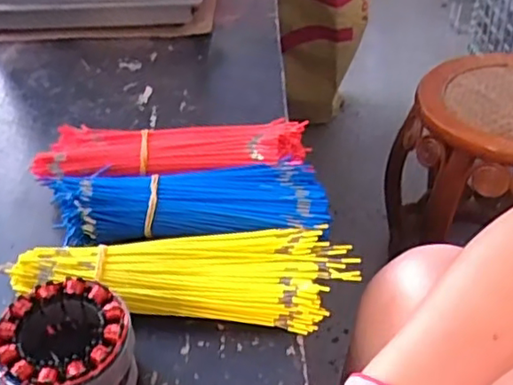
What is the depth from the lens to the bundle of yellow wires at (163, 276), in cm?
51.2
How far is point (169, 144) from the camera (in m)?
0.606
